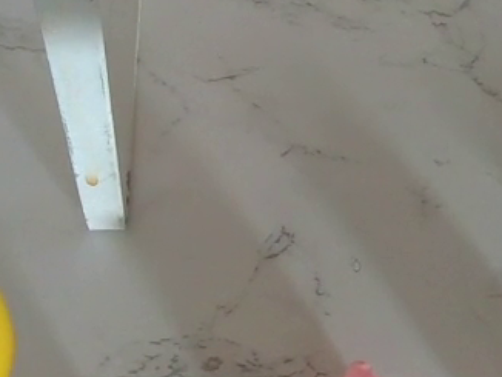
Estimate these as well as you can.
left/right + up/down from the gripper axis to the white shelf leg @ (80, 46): It's 4.3 cm left and 2.8 cm up.
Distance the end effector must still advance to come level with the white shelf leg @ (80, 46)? 4.8 cm more.
